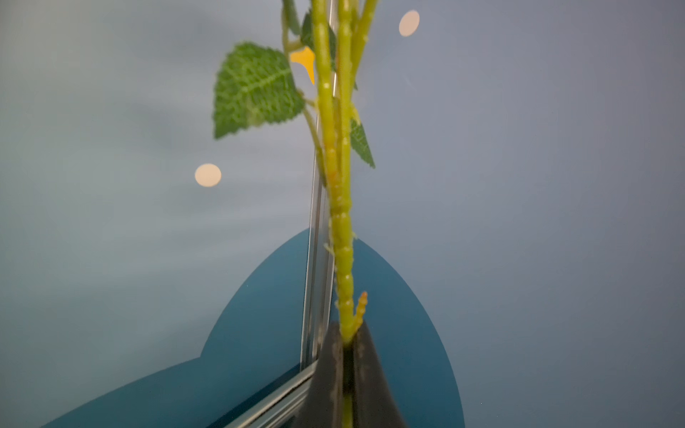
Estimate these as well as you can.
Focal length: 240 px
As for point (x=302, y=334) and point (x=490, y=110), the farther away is point (x=302, y=334).
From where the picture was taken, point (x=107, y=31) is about 19.6 cm away.
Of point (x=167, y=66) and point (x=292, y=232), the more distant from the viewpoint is point (x=292, y=232).
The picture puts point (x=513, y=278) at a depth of 23.3 cm.
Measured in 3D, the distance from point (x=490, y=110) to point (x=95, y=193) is 37.6 cm.
